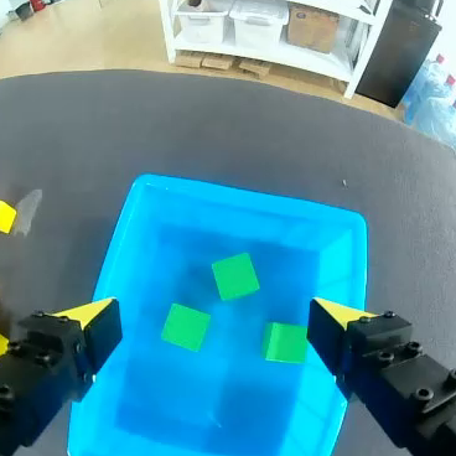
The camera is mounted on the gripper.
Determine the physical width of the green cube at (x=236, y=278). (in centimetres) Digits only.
2.9

